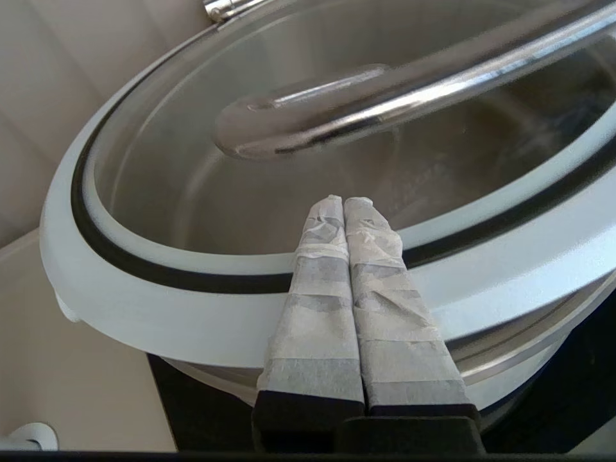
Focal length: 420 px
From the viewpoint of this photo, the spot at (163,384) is 31.0 centimeters away.
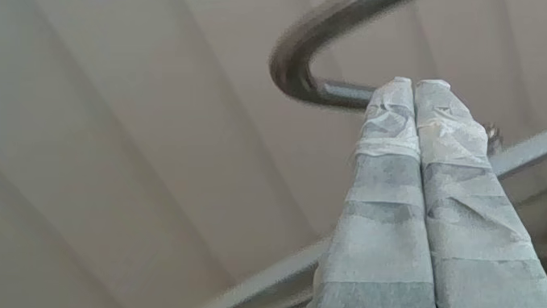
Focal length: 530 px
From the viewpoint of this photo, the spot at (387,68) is 37.1 centimeters away.
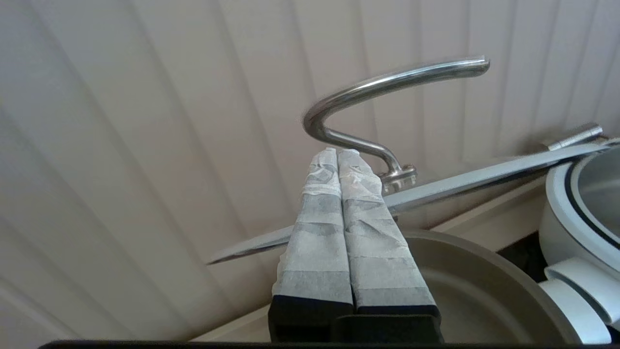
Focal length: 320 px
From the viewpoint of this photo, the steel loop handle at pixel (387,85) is 15.8 centimeters away.
